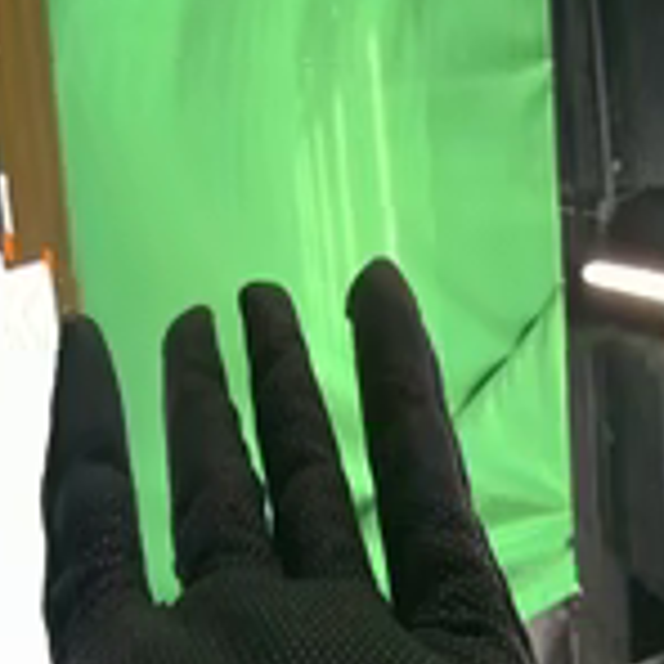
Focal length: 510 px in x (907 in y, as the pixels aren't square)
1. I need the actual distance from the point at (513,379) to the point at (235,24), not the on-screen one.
92 centimeters
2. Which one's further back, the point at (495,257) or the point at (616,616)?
the point at (616,616)
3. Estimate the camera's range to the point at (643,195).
235 centimeters
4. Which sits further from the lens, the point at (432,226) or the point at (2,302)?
the point at (432,226)
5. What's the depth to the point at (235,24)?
117 centimeters
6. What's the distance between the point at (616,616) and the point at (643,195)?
124 centimeters
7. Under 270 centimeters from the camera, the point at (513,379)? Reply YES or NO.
YES
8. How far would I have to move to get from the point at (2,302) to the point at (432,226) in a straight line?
116 centimeters
